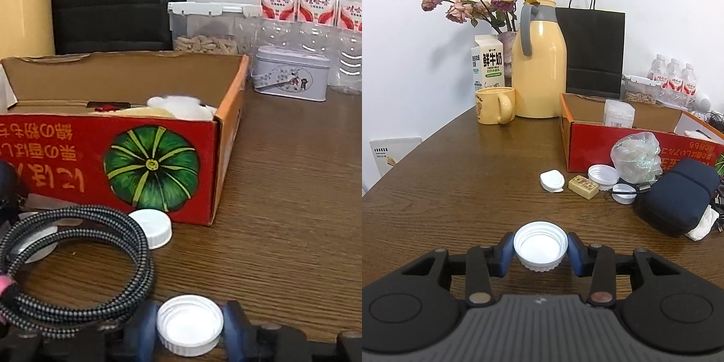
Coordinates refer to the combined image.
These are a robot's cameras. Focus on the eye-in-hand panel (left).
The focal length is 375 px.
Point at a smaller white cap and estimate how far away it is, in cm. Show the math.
Position in the image: (189, 325)
Opposite edges: (189, 295), (189, 357)
Size in pixels = 357 - 295 = 62 px
True size ≈ 2.6 cm
Distance = focal length · true size / size in pixels = 375 · 2.6 / 62 = 15.7 cm
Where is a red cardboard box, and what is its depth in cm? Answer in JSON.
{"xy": [28, 156], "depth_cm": 23.1}
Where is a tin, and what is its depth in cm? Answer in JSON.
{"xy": [289, 74], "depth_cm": 48.0}
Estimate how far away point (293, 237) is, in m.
0.231
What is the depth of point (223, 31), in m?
0.470
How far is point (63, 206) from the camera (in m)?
0.241
